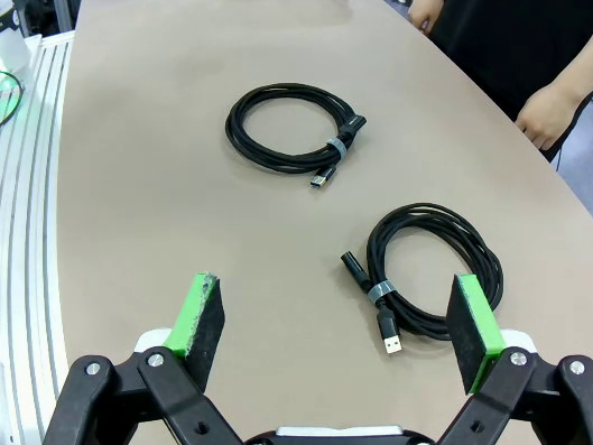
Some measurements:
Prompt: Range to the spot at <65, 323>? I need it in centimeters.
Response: 29.3 centimetres

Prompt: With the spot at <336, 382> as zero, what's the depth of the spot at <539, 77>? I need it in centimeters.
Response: 30.0 centimetres

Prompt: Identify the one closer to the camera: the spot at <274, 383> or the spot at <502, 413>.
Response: the spot at <502, 413>

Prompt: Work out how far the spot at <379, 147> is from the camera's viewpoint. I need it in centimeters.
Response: 45.4 centimetres

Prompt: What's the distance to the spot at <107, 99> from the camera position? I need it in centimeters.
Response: 46.4 centimetres

